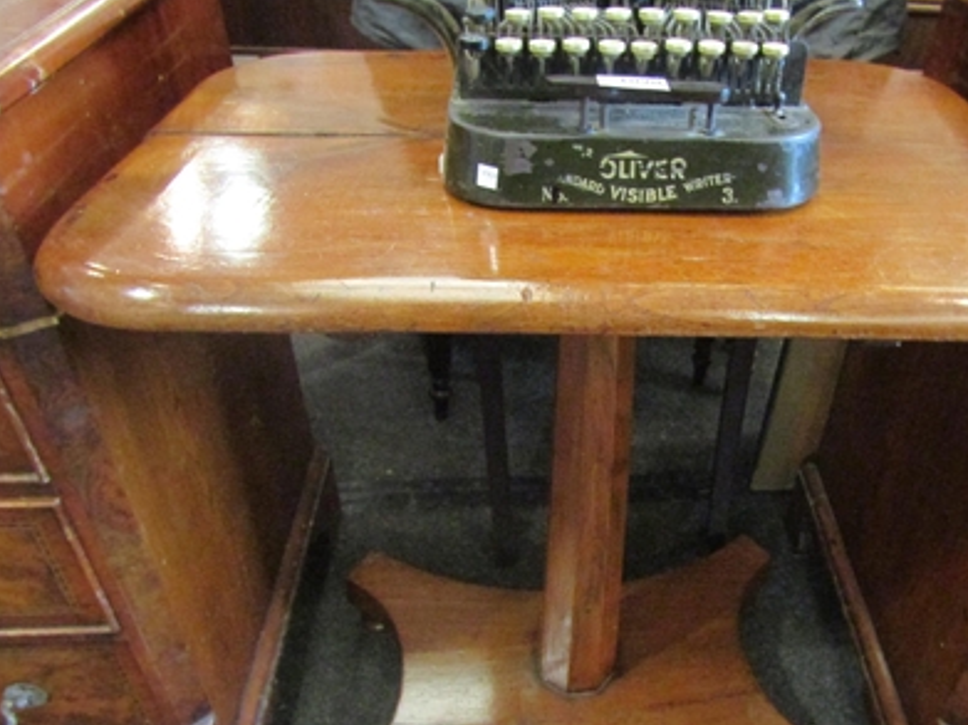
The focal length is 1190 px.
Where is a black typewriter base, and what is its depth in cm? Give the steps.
Location: (632, 157)
Endpoints: (444, 157), (815, 162)
Size in the image = sqrt((815 - 444)**2 + (162 - 157)**2) = 371 px
True size ~ 26.6 cm
Depth = focal length * true size / size in the image = 1190 * 26.6 / 371 = 85.3 cm
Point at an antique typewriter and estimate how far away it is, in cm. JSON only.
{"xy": [630, 90], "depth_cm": 86.3}
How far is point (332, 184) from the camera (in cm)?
86.9
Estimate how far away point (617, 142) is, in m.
0.843
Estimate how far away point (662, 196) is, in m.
0.856
